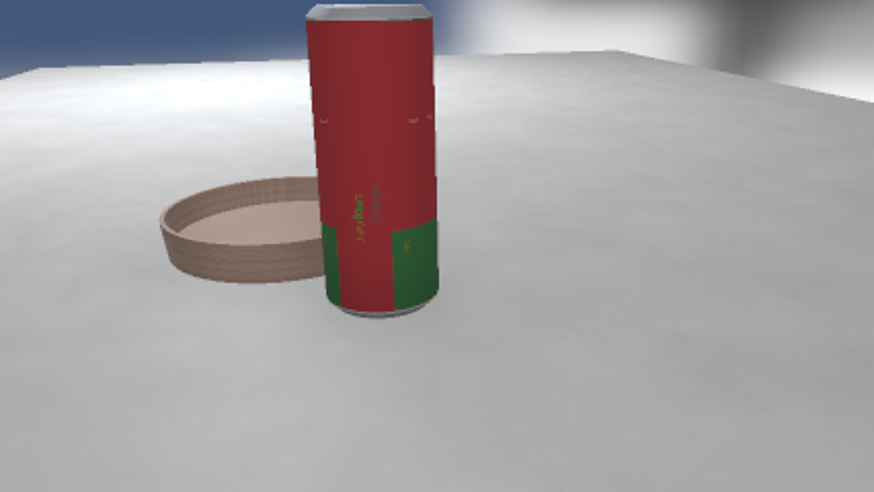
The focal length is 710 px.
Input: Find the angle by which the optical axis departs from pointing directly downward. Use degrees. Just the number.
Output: 70
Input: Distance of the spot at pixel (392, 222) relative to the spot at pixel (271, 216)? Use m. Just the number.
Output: 0.168
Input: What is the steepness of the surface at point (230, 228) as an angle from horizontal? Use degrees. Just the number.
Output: 0
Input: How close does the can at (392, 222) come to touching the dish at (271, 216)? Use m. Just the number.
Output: 0.013
